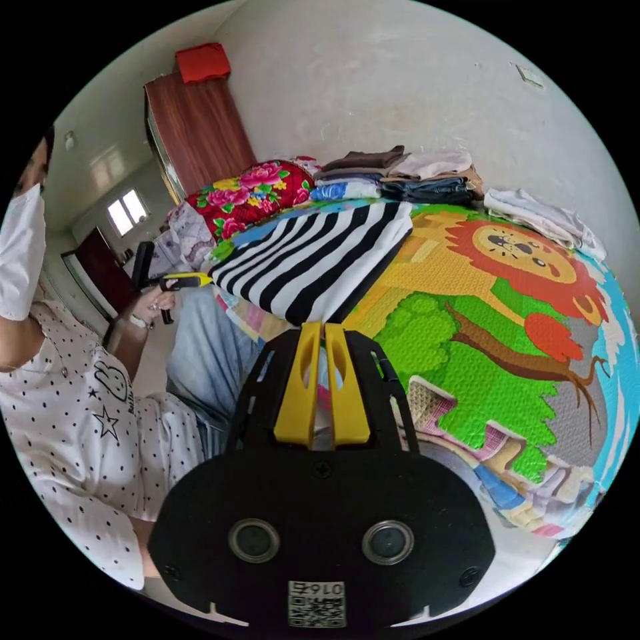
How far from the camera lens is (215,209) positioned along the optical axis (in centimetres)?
81.5

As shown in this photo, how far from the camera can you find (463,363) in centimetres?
16.9

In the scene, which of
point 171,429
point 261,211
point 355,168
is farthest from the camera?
point 261,211

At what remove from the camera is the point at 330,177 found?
828 mm

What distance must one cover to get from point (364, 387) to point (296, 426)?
0.032 meters

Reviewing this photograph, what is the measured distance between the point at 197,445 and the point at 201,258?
82.9 cm

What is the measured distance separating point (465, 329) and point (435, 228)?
0.349 m

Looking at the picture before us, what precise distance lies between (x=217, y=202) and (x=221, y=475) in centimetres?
123.7

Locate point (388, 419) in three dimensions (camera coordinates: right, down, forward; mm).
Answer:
(25, 35, 63)

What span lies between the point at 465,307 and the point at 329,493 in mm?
270

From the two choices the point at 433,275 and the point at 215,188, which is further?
the point at 215,188

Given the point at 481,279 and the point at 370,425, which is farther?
the point at 481,279

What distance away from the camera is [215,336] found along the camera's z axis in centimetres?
55.3

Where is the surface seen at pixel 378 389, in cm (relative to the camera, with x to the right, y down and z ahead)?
(2.4, 2.7, 7.5)

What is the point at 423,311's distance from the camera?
232 mm

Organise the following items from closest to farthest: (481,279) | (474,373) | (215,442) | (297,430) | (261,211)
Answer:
(297,430), (474,373), (481,279), (215,442), (261,211)

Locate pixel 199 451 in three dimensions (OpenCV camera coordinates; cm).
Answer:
(-27.1, 28.1, 31.1)

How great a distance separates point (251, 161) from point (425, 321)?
209.8 centimetres

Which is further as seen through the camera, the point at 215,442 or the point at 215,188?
the point at 215,188

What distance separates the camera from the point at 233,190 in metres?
0.922

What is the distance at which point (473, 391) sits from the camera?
5.83 inches

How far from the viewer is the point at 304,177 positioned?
992 mm

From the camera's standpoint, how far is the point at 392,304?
0.841 ft
